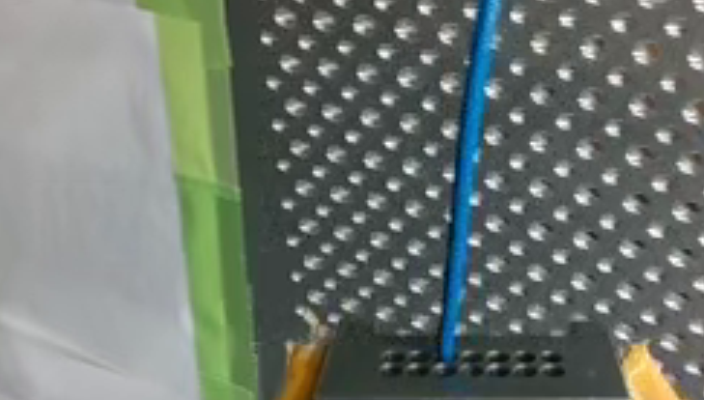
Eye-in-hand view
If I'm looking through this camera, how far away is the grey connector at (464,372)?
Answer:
Around 12.4 centimeters
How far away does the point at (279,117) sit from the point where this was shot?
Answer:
Around 41.7 centimeters
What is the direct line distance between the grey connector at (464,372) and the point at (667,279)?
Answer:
Around 24.6 centimeters
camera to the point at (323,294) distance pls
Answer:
Around 44.6 centimeters
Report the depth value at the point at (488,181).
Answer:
Around 37.1 centimeters
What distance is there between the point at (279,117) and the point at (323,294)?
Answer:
Around 9.3 centimeters
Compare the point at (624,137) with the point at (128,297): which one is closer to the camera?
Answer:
The point at (624,137)
